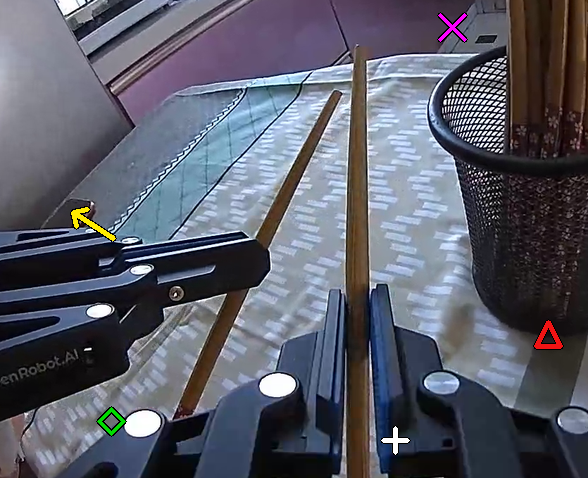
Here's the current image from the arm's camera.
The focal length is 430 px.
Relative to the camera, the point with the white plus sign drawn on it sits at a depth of 7.2 cm.
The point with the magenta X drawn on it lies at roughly 189.0 cm from the camera.
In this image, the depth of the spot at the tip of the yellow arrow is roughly 44.5 cm.
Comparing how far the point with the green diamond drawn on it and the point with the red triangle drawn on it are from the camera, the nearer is the point with the red triangle drawn on it.
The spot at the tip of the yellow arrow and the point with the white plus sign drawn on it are 46.3 cm apart.
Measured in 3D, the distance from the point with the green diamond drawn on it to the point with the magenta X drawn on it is 222.4 cm.
